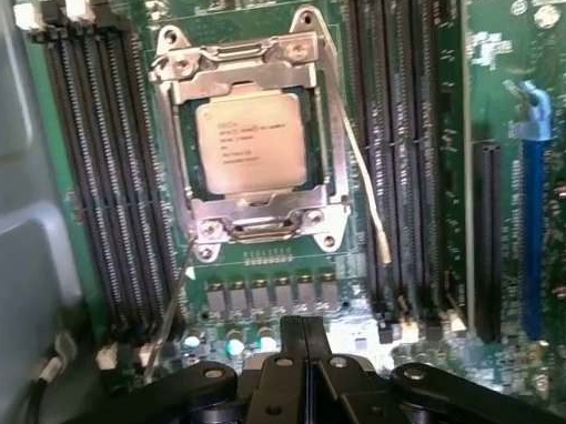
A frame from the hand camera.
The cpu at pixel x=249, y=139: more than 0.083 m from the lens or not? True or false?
True.
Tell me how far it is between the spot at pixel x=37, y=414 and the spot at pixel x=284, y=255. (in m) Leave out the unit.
0.119
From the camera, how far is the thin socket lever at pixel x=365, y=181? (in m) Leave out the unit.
0.188
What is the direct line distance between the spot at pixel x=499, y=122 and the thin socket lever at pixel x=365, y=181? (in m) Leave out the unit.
0.060
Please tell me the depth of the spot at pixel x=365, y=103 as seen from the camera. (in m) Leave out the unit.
0.178
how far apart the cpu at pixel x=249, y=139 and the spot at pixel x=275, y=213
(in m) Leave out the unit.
0.034
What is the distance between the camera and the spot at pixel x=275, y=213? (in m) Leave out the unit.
0.187
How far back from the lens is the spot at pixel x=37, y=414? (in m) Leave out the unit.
0.171
